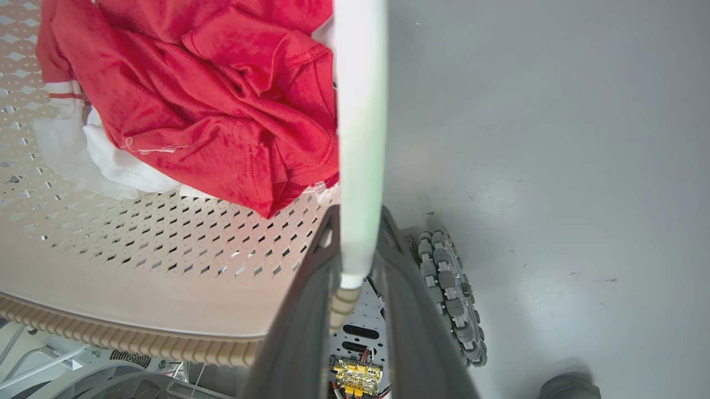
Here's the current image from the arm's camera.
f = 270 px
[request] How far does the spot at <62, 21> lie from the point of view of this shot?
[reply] 16.7 cm, roughly.
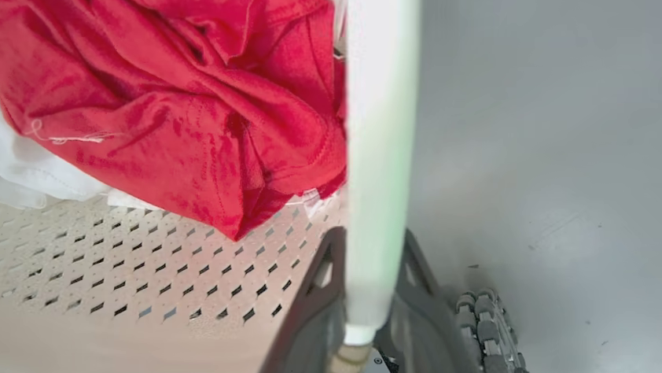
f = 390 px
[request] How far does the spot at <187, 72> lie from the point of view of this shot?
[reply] 19.4 cm, roughly.
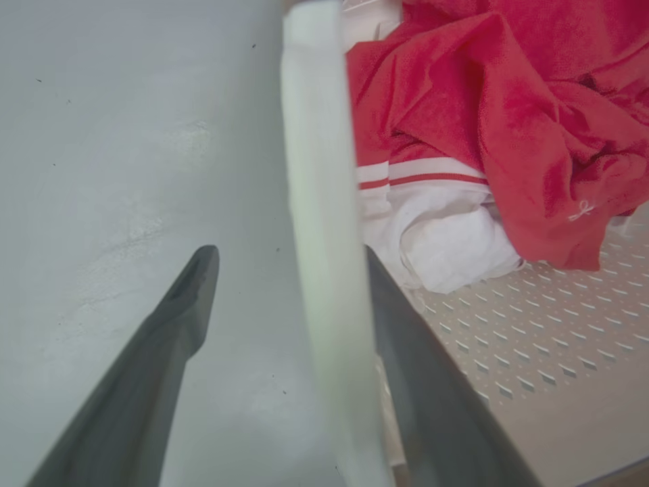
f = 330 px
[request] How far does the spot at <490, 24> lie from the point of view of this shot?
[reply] 16.6 cm, roughly.
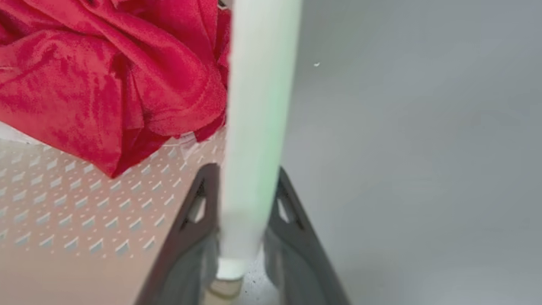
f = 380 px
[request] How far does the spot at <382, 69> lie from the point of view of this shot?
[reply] 23.1 cm, roughly.
